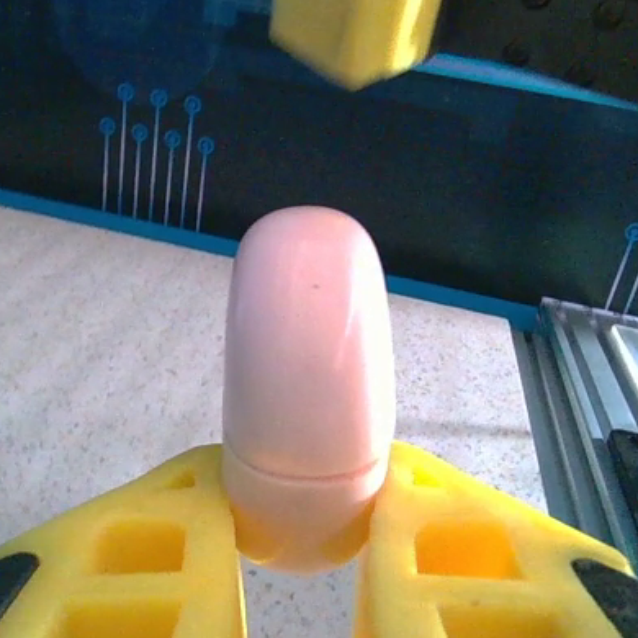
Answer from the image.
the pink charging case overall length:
4 cm
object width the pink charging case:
2 cm
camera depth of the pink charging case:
7 cm
